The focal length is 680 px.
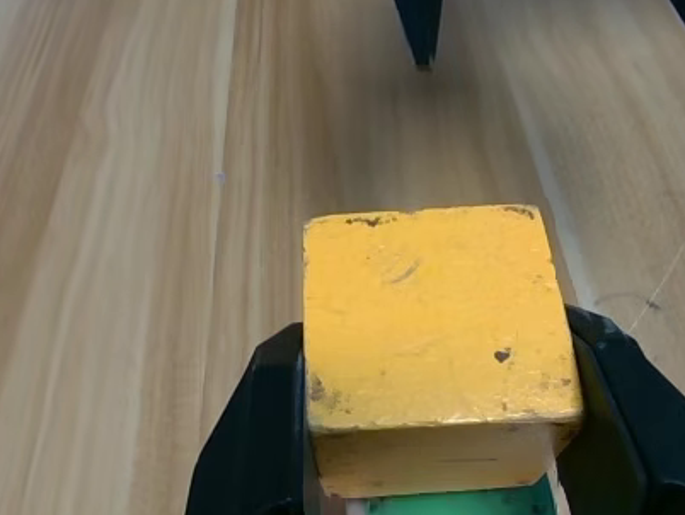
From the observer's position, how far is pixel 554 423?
0.097 metres

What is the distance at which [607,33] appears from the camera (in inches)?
13.40

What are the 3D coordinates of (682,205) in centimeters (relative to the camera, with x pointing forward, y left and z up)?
(26.6, -13.4, 2.0)

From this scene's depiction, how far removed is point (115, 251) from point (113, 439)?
8.9 centimetres

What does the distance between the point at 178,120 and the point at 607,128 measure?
0.202 metres

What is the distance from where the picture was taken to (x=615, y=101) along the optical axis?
30.9 centimetres

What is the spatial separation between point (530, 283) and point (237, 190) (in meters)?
0.213

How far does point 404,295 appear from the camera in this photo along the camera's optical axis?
0.106m

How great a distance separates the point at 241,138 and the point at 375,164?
0.224 ft

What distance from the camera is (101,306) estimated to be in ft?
0.887

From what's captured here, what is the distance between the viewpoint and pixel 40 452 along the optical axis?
0.231 meters

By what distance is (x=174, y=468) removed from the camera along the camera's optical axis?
0.726 feet

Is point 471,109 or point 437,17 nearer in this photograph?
point 437,17

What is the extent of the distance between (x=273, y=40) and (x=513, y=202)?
171mm

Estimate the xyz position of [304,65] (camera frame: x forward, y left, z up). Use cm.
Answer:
(35.5, 2.0, 9.9)

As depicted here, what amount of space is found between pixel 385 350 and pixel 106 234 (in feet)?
0.734

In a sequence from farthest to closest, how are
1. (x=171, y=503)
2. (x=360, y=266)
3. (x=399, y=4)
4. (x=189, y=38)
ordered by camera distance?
(x=189, y=38) → (x=171, y=503) → (x=399, y=4) → (x=360, y=266)

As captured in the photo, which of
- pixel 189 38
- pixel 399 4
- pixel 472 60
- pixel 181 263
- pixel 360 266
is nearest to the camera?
pixel 360 266

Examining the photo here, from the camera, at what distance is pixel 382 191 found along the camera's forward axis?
0.291 meters

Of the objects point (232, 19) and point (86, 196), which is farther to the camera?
point (232, 19)

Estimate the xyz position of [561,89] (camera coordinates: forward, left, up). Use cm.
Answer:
(31.8, -10.2, 7.8)

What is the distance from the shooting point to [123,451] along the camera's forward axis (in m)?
0.228

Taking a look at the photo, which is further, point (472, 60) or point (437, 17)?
point (472, 60)
